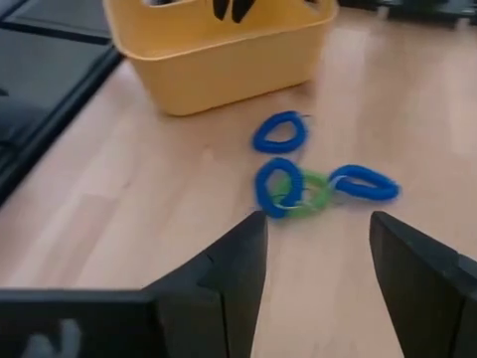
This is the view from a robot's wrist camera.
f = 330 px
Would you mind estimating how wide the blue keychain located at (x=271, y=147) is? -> 53 mm
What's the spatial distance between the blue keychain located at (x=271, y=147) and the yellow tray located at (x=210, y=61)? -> 92 mm
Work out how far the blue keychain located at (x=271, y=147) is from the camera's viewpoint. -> 301 mm
